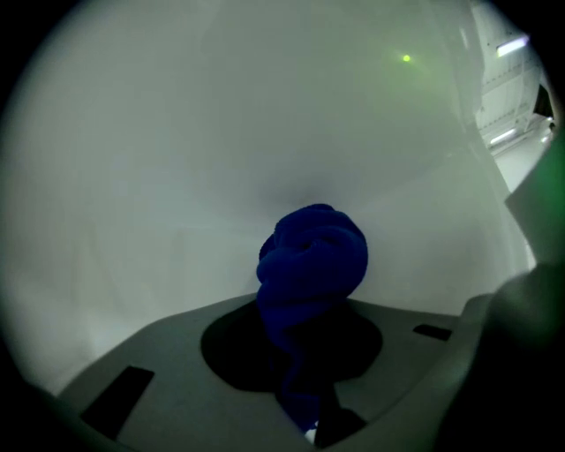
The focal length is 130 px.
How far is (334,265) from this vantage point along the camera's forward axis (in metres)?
0.07

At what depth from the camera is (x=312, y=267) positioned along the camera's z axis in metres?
0.07

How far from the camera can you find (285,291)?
0.243 ft

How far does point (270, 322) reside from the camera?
2.90 inches

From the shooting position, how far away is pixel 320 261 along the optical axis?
2.85 inches

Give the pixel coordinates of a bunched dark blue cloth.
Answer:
[312, 260]

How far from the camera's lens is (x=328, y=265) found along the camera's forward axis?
7.2 centimetres

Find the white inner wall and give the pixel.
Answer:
[221,132]

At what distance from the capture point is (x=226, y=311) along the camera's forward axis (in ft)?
0.21
